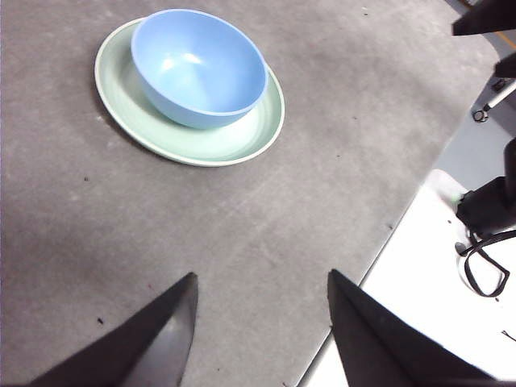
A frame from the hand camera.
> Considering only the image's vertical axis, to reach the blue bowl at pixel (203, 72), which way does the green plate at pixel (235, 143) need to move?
up
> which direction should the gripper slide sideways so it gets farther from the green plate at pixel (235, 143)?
right
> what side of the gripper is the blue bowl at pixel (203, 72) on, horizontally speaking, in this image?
left
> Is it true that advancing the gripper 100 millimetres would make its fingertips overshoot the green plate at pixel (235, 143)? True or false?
false
